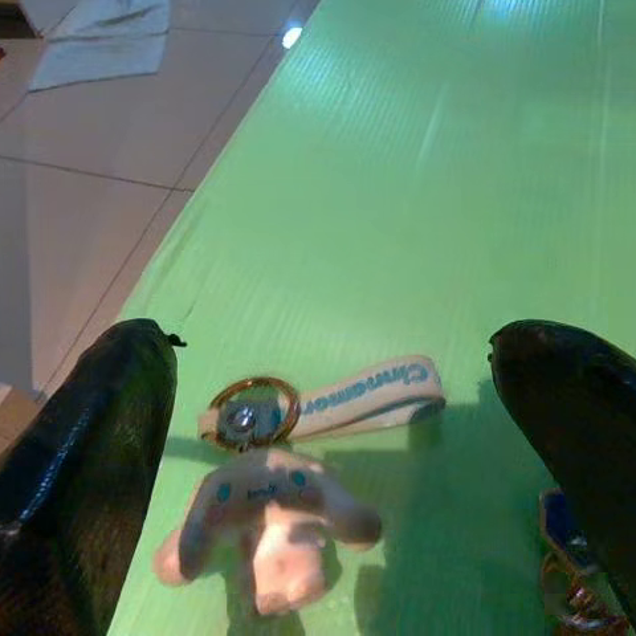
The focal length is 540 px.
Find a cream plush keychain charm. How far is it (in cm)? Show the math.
Location: (274, 500)
Endpoints: (199, 487), (324, 593)
Span in the image = sqrt((324 - 199)**2 + (593 - 487)**2) = 164 px
Physical span ~ 3.7 cm
Distance from the camera = focal length * physical span / span in the image = 540 * 3.7 / 164 = 12.2 cm
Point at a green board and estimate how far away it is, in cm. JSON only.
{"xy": [448, 171], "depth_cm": 19.5}
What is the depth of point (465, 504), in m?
0.132
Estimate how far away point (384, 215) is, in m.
0.188
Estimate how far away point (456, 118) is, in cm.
21.5
